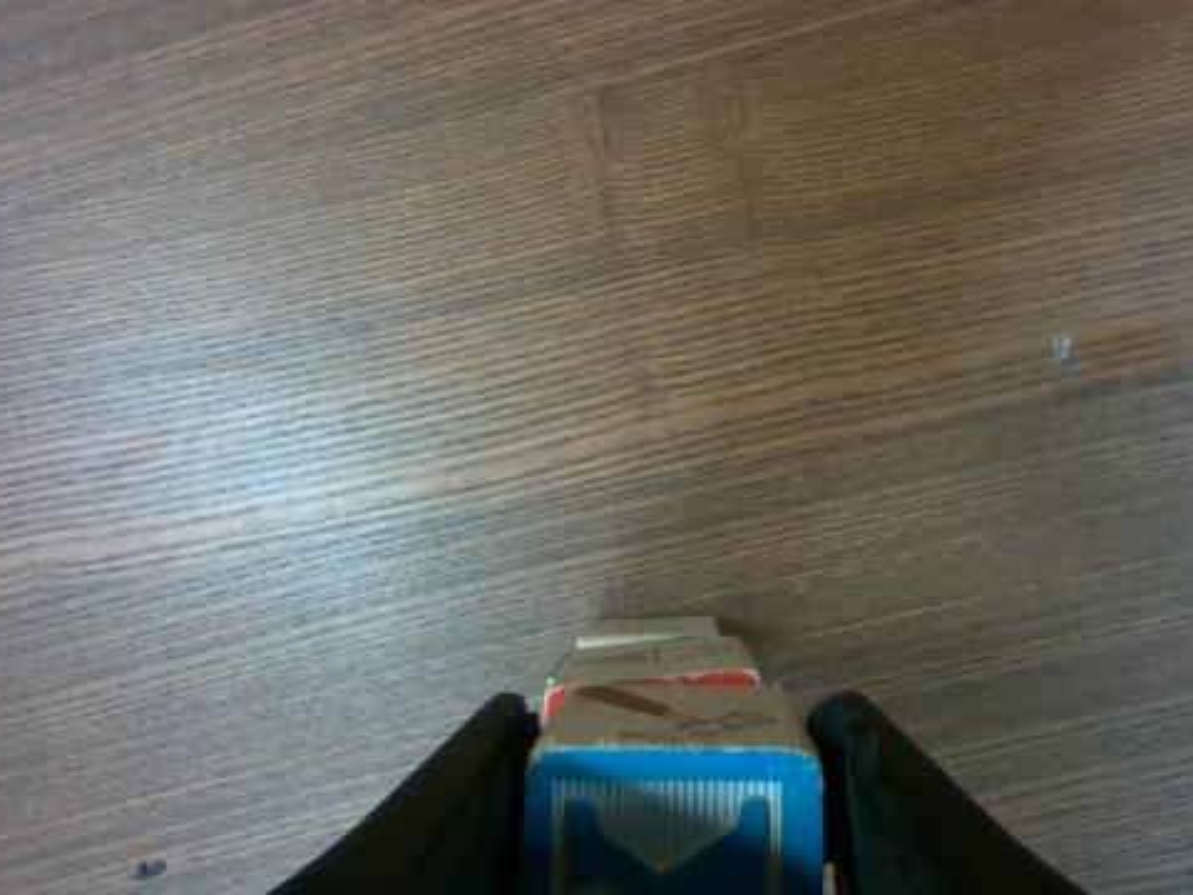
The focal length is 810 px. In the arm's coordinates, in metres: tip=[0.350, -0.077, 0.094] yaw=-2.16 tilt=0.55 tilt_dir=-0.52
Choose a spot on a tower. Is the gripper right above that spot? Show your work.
Tower: pixel (672, 744)
Where the gripper would land: (676, 735)
Offset right in the image ≈ 0.001 m
Offset up in the image ≈ 0.004 m
Image right, in the arm's axes = (cos(yaw), sin(yaw)) = (cos(-2.16), sin(-2.16)) = (-0.556, -0.831)
Image up, in the arm's axes = (-sin(yaw), cos(yaw)) = (0.831, -0.556)
Move = offset right × image right + offset up × image up = 0.001 × (-0.556, -0.831) + 0.004 × (0.831, -0.556) = (0.003, -0.003) m
New position = tip + move = (0.350, -0.077) + (0.003, -0.003) = (0.353, -0.080) m
Length of the move = √(0.003² + (-0.003)²) = 0.004 m
Lined up (within 0.02 m)? 0.004 < 0.02, so yes
